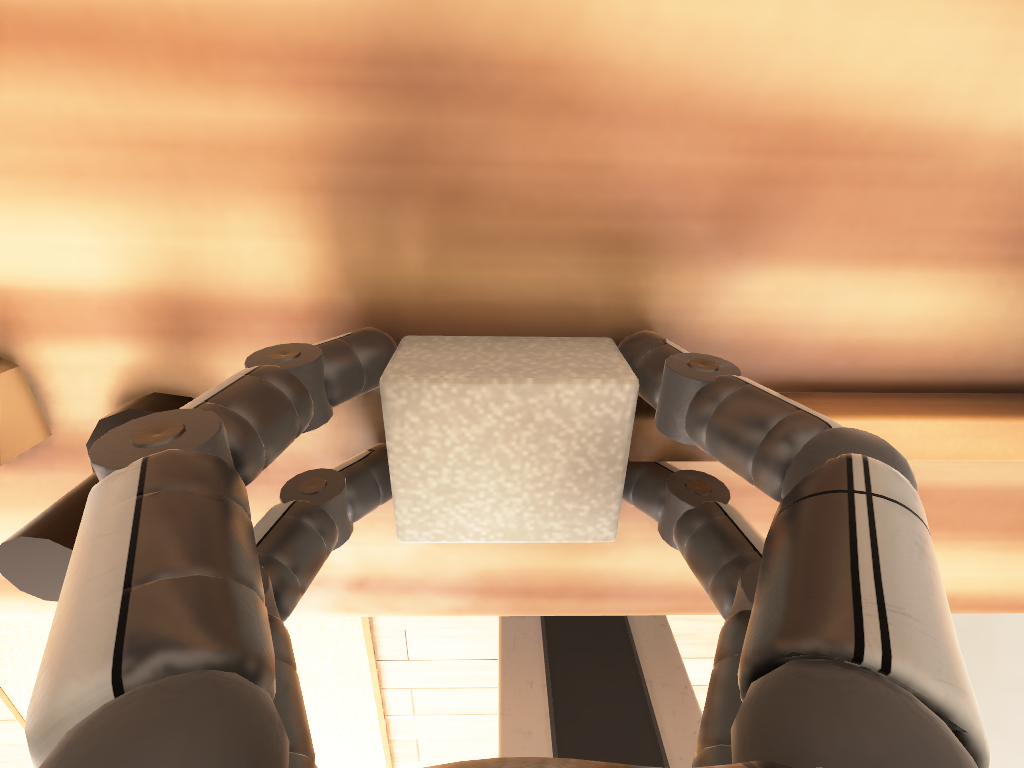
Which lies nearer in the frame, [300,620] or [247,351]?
[247,351]

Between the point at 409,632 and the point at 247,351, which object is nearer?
the point at 247,351

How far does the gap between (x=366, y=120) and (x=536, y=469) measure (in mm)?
92

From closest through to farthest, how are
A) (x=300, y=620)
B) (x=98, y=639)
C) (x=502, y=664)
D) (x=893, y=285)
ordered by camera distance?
(x=98, y=639) → (x=893, y=285) → (x=502, y=664) → (x=300, y=620)

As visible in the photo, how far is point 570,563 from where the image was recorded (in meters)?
0.170

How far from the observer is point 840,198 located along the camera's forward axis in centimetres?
11.8

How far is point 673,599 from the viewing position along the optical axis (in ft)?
0.590

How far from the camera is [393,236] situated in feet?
0.391

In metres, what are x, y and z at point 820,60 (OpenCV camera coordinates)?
(0.070, -0.073, 0.105)

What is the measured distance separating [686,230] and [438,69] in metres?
0.071

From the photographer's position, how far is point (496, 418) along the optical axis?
10.9 centimetres

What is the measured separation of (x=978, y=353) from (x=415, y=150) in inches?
6.70

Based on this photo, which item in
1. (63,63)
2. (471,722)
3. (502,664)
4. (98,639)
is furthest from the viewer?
(471,722)

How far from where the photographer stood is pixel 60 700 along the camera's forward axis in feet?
0.127

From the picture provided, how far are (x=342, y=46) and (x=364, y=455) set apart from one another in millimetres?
100

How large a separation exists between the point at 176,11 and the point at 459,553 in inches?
6.47

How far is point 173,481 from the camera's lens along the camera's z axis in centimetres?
6.2

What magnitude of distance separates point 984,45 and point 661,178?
0.075m

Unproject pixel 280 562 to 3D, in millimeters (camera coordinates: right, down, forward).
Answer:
(-50, 38, 100)

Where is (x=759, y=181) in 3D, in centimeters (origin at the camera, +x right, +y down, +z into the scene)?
(6.2, -5.1, 11.6)

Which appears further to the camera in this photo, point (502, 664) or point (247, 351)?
point (502, 664)

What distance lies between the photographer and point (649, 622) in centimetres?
74.5

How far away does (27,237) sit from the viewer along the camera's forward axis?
0.385 feet
